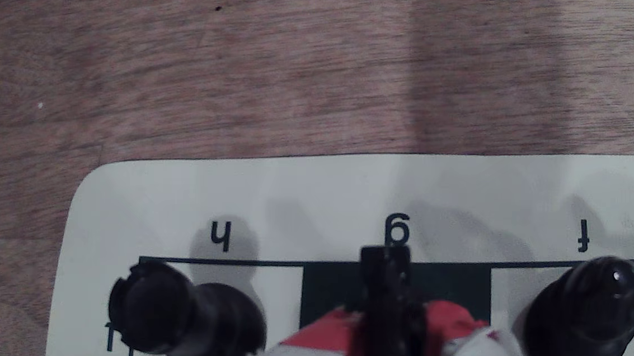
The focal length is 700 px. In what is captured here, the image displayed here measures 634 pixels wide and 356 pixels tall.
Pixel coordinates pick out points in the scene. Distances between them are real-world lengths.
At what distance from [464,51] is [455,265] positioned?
0.165ft

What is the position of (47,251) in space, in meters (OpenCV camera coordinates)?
(-0.067, 0.018, 0.159)

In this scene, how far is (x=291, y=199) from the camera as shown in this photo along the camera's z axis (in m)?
0.15

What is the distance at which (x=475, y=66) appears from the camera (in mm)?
151

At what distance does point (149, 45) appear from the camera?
17.5 centimetres

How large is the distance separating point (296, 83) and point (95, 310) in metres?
0.07

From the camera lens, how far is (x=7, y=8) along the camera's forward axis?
0.648 ft

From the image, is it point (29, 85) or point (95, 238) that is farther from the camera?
point (29, 85)

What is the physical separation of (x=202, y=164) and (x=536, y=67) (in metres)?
0.08

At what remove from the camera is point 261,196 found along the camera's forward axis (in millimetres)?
150

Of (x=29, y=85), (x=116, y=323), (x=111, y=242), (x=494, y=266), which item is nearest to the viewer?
(x=116, y=323)

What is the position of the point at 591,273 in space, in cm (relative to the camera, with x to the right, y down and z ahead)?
(3.9, 1.4, 9.1)

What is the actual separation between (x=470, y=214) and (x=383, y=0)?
5.9 cm

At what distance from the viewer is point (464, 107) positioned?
14.8 centimetres

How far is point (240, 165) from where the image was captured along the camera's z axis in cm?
15.4

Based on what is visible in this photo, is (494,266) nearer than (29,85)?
Yes

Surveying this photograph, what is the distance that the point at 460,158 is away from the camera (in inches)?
5.62

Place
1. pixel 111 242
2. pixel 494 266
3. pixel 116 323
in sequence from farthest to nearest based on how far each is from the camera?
pixel 111 242 → pixel 494 266 → pixel 116 323

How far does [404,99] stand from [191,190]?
0.170 ft

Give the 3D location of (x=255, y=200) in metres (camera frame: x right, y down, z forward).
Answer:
(-0.013, 0.005, 0.150)

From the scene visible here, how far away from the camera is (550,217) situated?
134mm

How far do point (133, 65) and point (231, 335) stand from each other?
0.08 m

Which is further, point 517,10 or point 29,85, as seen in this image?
point 29,85
